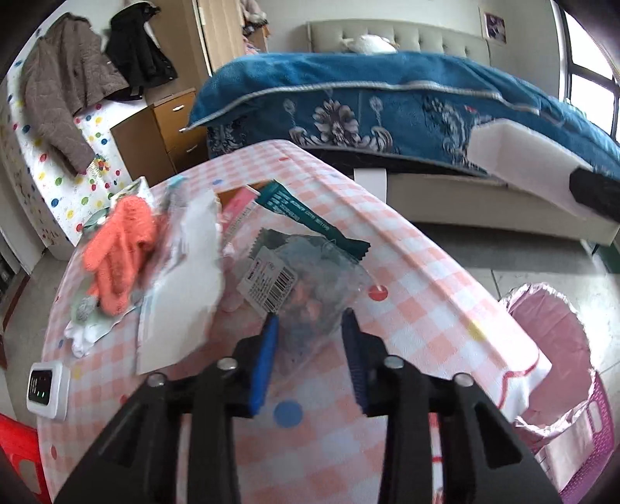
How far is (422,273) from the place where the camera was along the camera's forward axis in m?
0.149

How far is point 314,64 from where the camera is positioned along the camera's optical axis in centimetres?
34.2

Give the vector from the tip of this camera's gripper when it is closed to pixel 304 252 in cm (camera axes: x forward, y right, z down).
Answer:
(0.1, -0.2, -4.0)

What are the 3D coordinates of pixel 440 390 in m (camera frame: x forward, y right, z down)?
(0.063, 0.044, 0.043)

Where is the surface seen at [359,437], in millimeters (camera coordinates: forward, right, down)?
(88, 24, 82)

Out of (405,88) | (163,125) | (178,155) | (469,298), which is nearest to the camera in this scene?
(469,298)

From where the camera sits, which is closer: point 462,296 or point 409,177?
point 462,296

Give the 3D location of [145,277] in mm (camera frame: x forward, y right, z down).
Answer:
(158, -130, 12)

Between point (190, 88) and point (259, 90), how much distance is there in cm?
118.3

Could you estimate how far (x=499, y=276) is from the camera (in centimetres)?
59.9

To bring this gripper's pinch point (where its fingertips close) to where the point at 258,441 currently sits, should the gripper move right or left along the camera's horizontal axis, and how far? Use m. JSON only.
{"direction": "left", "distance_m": 0.024}

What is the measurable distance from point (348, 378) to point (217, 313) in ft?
0.303

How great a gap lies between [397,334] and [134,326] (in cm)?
18.8

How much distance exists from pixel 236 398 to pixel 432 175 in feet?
1.978

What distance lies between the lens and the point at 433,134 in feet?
1.329

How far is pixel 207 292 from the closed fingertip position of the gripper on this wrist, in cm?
7.1

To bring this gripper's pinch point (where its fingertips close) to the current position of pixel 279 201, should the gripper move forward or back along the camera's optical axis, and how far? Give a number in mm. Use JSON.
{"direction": "forward", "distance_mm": 23}

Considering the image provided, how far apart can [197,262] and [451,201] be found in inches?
24.61

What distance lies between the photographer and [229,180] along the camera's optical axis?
0.291 m

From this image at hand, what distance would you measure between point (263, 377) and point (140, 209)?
20.1 centimetres

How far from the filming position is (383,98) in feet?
1.218

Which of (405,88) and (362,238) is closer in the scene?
(362,238)

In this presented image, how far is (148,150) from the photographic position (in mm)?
1043

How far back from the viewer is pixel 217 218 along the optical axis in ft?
0.625

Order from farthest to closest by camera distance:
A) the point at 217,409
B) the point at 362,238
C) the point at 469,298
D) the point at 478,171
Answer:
the point at 478,171 > the point at 362,238 > the point at 469,298 > the point at 217,409

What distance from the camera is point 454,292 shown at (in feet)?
0.444

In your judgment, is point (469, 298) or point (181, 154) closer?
point (469, 298)
